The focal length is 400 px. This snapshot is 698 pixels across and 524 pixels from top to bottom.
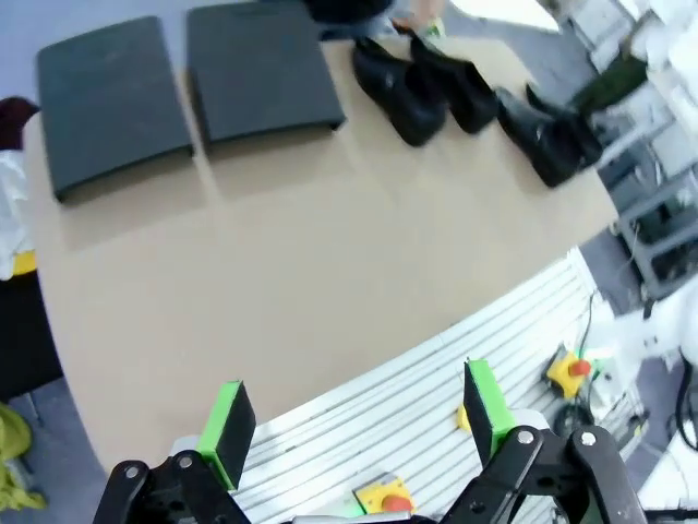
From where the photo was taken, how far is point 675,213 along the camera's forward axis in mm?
2149

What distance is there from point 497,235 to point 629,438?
26.74 inches

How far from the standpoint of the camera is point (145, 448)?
0.41 meters

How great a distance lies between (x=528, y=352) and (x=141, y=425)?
2.495 feet

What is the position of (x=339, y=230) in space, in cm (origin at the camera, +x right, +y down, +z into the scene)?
(-1.9, -5.7, 59.6)

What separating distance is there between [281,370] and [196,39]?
50.3 centimetres

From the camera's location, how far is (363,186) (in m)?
0.64

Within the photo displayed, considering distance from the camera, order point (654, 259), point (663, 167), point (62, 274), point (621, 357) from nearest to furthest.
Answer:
point (62, 274) → point (621, 357) → point (654, 259) → point (663, 167)

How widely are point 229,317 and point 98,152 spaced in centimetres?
28.8

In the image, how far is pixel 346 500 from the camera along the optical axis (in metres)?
0.59

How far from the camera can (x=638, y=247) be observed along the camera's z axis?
2.13 meters

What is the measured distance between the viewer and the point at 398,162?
0.68 m

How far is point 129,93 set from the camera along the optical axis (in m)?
0.46

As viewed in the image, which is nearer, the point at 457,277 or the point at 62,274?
the point at 62,274

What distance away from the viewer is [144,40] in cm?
46.8

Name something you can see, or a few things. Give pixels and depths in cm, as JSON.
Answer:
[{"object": "stand", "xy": [260, 71], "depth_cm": 54.0}]

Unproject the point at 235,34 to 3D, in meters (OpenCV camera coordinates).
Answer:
(-0.183, -0.366, 0.528)
